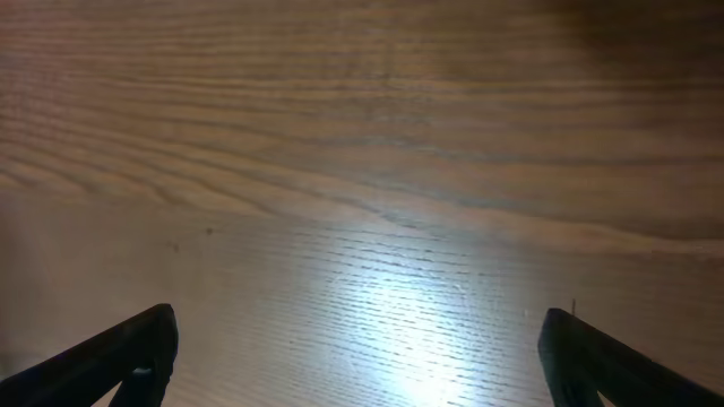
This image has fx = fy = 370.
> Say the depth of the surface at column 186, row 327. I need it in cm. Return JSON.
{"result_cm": 30.0}
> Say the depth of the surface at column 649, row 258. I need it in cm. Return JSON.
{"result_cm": 18.2}
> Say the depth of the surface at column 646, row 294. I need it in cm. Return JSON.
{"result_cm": 18.5}
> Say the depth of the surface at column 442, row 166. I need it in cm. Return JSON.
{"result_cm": 20.7}
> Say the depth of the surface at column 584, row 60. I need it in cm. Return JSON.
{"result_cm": 17.5}
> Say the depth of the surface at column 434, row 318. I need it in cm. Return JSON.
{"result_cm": 22.6}
